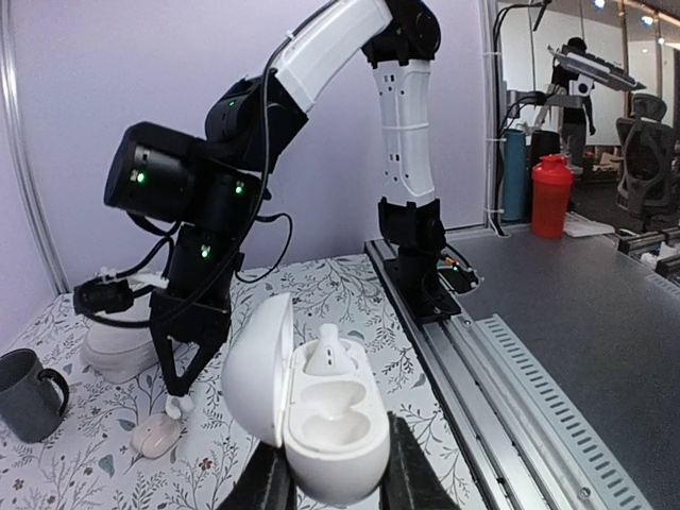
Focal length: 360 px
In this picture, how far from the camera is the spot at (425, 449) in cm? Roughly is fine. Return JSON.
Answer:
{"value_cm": 29}
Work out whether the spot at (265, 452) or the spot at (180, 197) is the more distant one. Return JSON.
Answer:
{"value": "spot at (180, 197)"}
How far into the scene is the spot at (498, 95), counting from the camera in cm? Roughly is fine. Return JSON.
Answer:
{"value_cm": 65}
